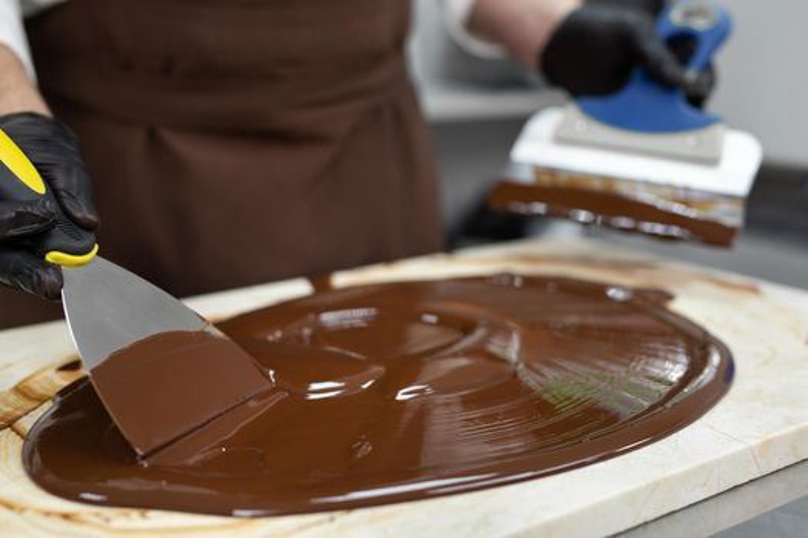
**Looking at this photo, what's the depth of the spatula blade @ (x=117, y=309)? In inches, please.**
Measured from the camera, the spatula blade @ (x=117, y=309) is 33.9 in away.

**Looking at this photo, what's the depth of the melted chocolate @ (x=405, y=398)? In inches, please.**
Measured from the camera, the melted chocolate @ (x=405, y=398) is 34.4 in away.

**Looking at this photo, what's the depth of pixel (x=314, y=415)? In inches, please.**
Measured from the camera, pixel (x=314, y=415) is 33.6 in away.

